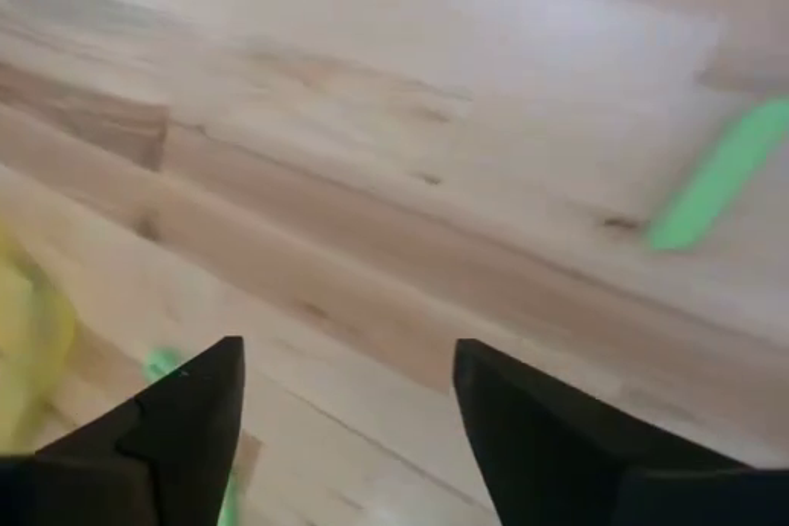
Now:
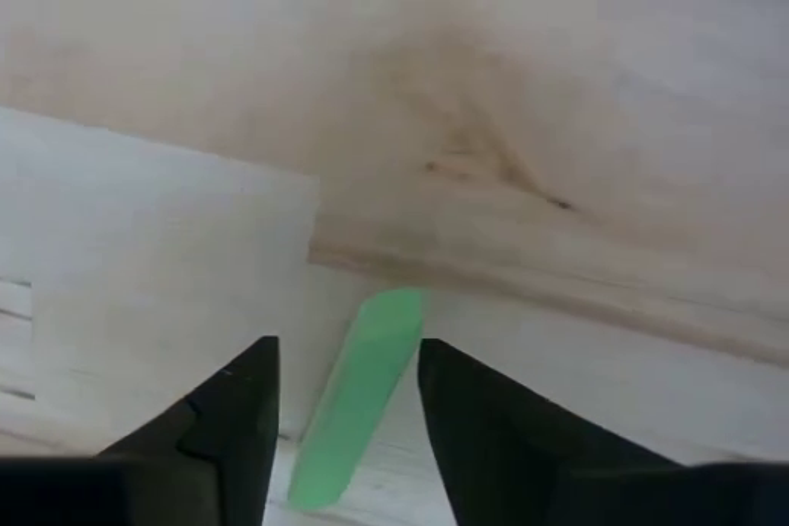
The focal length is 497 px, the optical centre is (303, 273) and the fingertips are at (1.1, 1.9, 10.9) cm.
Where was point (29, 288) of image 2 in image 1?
[470, 103]
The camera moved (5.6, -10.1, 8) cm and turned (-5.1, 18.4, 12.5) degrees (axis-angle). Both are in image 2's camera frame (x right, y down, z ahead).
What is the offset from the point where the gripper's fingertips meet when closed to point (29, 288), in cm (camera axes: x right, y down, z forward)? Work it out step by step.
Same point in image 1: (470, 103)
Lens distortion: small
Corrected for the turn = (470, 103) rotated by (5.1, -18.4, -12.5) degrees = (264, 45)
Disparity in y = 45 - 288 = -243 px
Pixels from centre = 45 - 273 = -228 px
Depth = (focal length · move down - pixels from centre · move ahead) / disparity = (497 · (-10.1) - (-228) · 8) / (-243) = (-5019.7 - (-1824)) / (-243) = -3195.7 / (-243) = 13.2 cm
Right of the camera = (x - centre x) · depth / focal length = (29 - 303) · 13.2 / 497 = -7.3 cm
Down from the camera = (y - centre y) · depth / focal length = (288 - 273) · 13.2 / 497 = 0.4 cm
From the fingertips = (right, down, depth) - fingertips = (-7.3, 0.4, 13.2) - (1.1, 1.9, 10.9) = (-8.4, -1.5, 2.3) cm
Between the fingers? no
